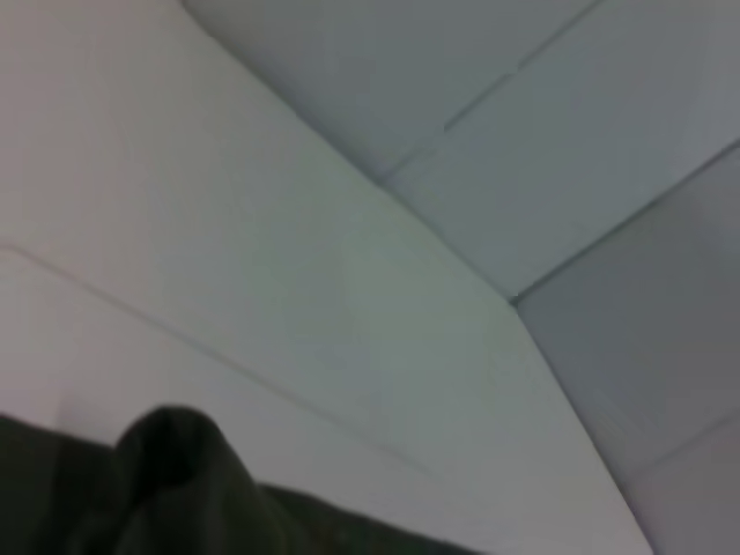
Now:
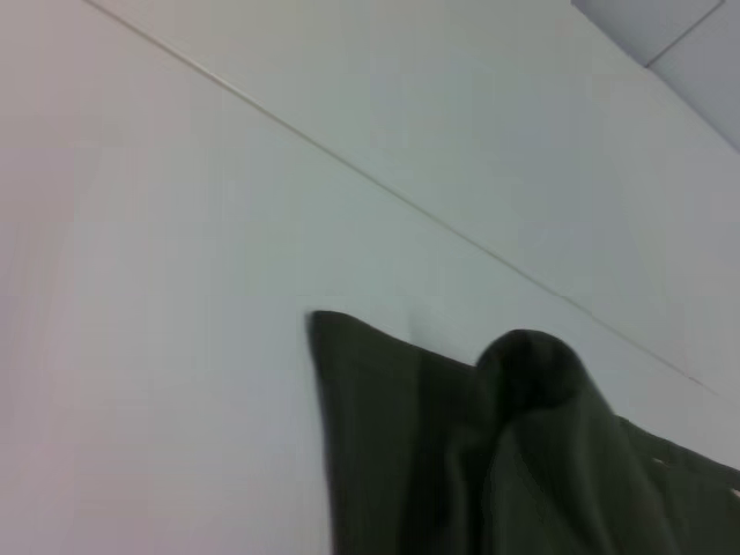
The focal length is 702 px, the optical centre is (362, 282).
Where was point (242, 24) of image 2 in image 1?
out of view
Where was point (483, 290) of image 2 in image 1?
[163, 369]
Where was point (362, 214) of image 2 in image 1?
[9, 286]
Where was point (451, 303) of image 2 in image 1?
[117, 383]
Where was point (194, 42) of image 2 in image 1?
out of view
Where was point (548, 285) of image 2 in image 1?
[244, 363]
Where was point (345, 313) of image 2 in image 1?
out of view
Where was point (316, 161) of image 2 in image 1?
out of view
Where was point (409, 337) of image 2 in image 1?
[53, 420]
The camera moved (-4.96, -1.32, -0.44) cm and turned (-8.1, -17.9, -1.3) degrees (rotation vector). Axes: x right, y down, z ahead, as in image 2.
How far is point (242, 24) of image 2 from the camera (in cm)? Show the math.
Match in image 1: out of view, so can't triangulate
Depth by eye ≈ 35.9 cm
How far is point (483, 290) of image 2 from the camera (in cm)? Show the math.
Match in image 1: (163, 369)
Lens distortion: small
Without the rotation = (163, 369) rotated by (8.1, 17.9, 1.3) degrees = (388, 265)
Disparity in x = 388 - 483 = -95 px
Pixels from centre = 388 - 362 = 26 px
Depth = (focal length · move right - pixels from centre · move ahead) / disparity = (702 · (-4.96) - 26 · (-0.44)) / (-95) = (-3481.92 - (-11.44)) / (-95) = -3470.48 / (-95) = 36.5 cm
